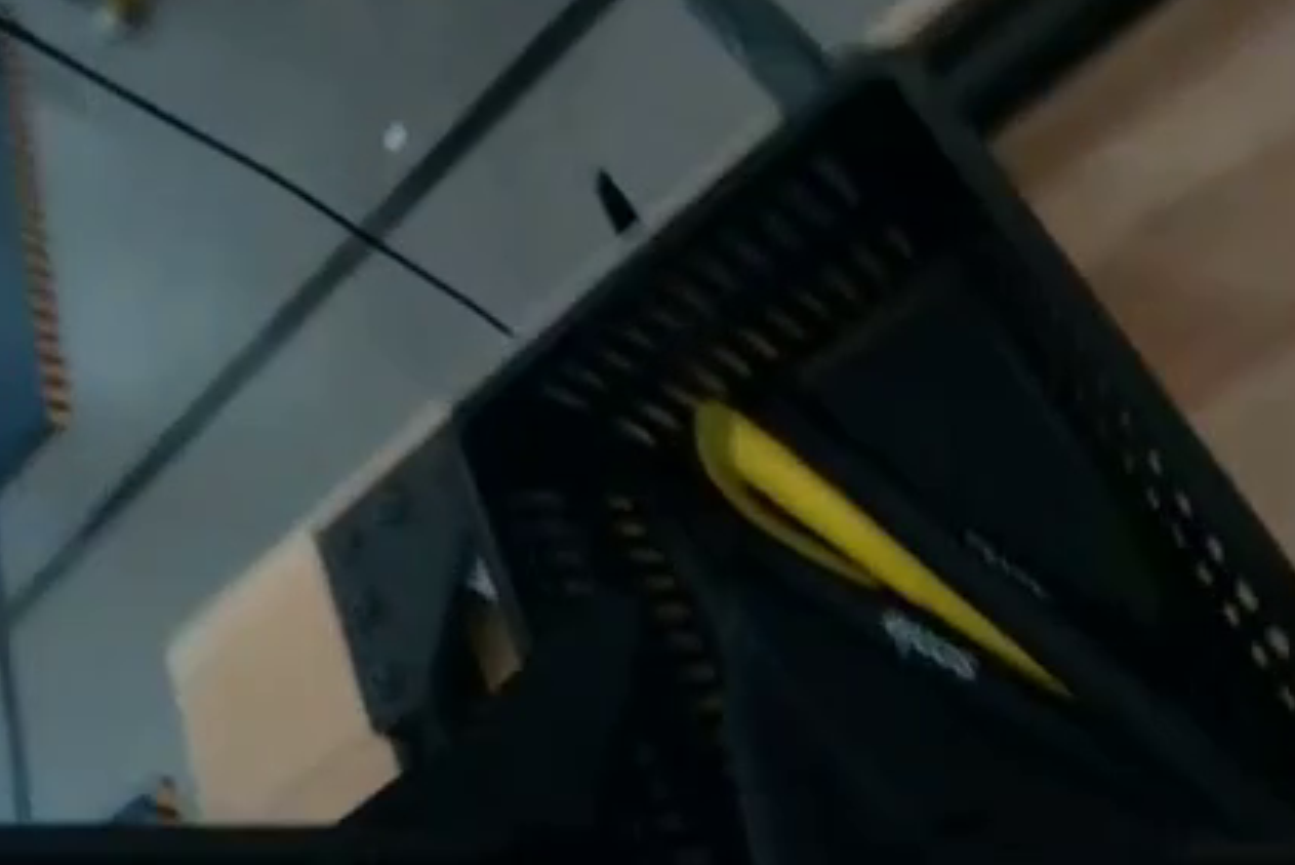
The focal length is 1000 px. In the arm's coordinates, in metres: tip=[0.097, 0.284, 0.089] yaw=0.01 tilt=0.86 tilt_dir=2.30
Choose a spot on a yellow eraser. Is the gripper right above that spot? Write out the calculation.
Yellow eraser: pixel (859, 549)
Going straight down, the gripper lands at: (964, 677)
Error right in the picture ≈ -0.017 m
Error up in the picture ≈ 0.024 m
Picture right, in the arm's axes = (cos(yaw), sin(yaw)) = (cos(0.01), sin(0.01)) = (1.000, 0.010)
Picture up, in the arm's axes = (-sin(yaw), cos(yaw)) = (-0.010, 1.000)
Move = error right · picture right + error up · picture up = -0.017 · (1.000, 0.010) + 0.024 · (-0.010, 1.000) = (-0.017, 0.024) m
Target = tip + move = (0.097, 0.284) + (-0.017, 0.024) = (0.080, 0.308) m
Distance to move = √((-0.017)² + 0.024²) = 0.029 m
Lined up (within 0.02 m)? 0.029 ≥ 0.02, so no
